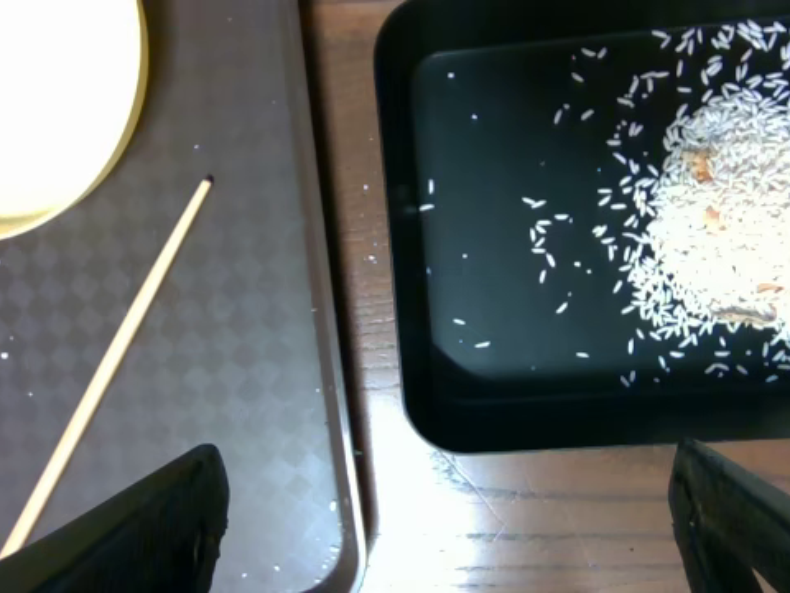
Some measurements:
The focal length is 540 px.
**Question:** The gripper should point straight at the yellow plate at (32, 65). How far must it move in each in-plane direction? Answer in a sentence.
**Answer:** In the plane normal to the approach direction, the tool must move to align with the yellow plate by 201 mm to the left and 66 mm up.

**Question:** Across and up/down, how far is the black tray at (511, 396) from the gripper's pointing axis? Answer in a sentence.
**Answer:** To center the black tray at (511, 396) on the tool axis, the gripper moves 35 mm to the right and 83 mm down.

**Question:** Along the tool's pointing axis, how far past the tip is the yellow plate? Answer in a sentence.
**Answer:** Only counting the approach direction, the yellow plate is forward of the fingertip plane by 209 mm.

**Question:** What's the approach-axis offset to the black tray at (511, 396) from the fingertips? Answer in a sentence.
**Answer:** The forward offset of the black tray at (511, 396) from the gripper's fingertips along the tool axis is 146 mm.

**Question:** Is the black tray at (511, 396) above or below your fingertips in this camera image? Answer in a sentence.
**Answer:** In the camera image, the black tray at (511, 396) is above the fingertips.

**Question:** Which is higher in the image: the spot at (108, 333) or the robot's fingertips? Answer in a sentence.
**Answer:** The spot at (108, 333) is higher in the image.

